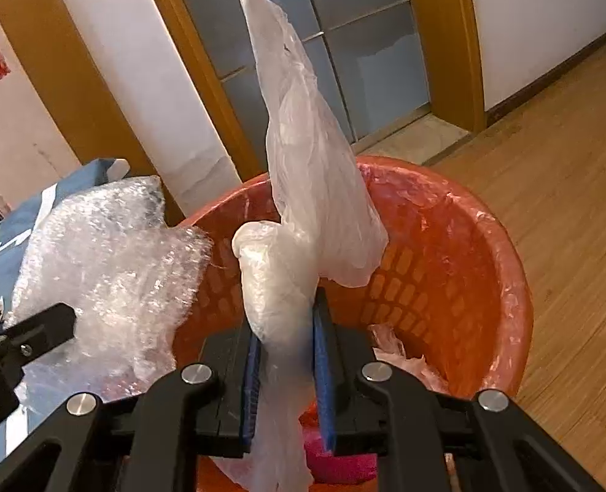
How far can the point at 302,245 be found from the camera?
0.378 feet

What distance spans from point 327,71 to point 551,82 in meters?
1.265

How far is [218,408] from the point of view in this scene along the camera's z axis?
7.2 centimetres

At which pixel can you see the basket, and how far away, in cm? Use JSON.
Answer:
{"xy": [448, 237], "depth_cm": 25.8}

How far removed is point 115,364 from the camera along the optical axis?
141 mm

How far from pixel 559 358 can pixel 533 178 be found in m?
0.711

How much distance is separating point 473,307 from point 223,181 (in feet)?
3.032

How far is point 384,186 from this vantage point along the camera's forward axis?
29.3cm

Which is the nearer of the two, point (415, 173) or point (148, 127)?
point (415, 173)

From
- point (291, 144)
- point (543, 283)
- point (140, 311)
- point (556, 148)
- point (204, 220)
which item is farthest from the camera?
point (556, 148)

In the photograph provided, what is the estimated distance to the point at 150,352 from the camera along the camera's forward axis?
0.483 ft

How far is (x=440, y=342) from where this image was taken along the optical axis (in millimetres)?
344

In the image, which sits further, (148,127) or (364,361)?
(148,127)

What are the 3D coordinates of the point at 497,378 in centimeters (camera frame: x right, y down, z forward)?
(9.2, 6.5, 15.6)

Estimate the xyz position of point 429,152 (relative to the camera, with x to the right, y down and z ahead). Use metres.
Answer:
(0.531, -0.380, 1.485)

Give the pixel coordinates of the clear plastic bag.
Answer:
(313, 188)

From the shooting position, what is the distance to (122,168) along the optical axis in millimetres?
547

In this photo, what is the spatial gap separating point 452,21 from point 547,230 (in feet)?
2.736

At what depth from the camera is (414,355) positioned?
0.429 metres
